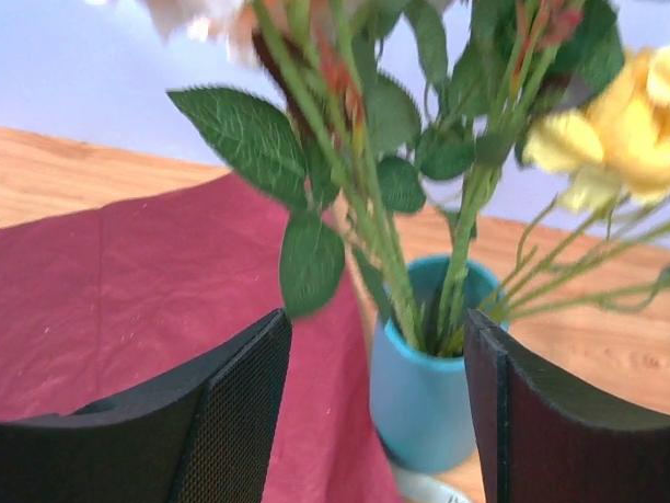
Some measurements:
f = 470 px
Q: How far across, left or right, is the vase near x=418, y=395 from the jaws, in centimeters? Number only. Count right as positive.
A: 1.8
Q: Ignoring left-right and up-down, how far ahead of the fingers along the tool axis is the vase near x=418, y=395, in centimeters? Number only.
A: 3.5
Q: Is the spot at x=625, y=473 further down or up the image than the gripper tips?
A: down
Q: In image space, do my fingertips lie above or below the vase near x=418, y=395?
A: above
